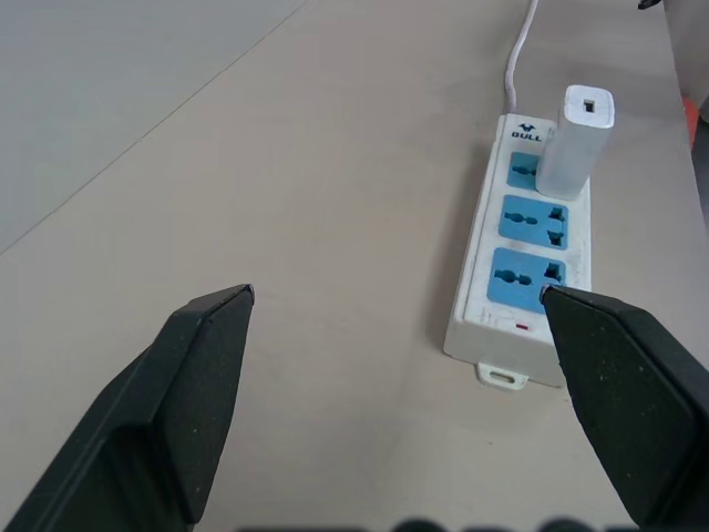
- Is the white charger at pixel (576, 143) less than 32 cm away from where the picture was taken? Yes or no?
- Yes
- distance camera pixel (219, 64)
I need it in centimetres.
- 40.0 cm
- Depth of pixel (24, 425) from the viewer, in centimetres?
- 19.4 cm
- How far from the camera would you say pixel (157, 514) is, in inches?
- 2.5 in
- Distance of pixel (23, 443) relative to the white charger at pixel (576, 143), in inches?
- 11.3 in
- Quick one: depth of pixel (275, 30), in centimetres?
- 44.6 cm
